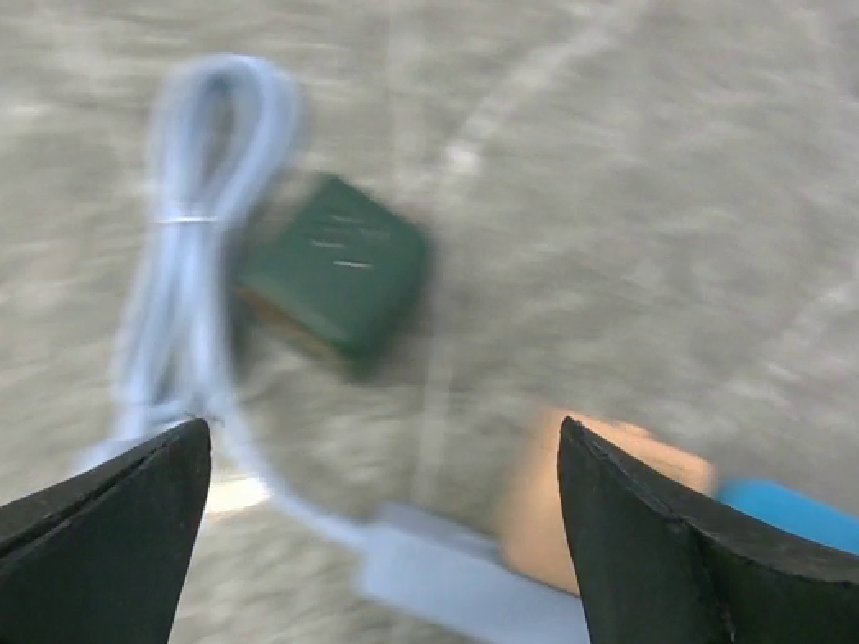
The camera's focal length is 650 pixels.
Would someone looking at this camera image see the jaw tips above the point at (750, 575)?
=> yes
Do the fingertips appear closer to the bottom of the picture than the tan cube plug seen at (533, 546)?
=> no
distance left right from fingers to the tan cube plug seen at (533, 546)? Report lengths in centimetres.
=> right 4.9 centimetres
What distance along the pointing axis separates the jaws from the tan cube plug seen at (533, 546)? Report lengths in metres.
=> 0.009 metres
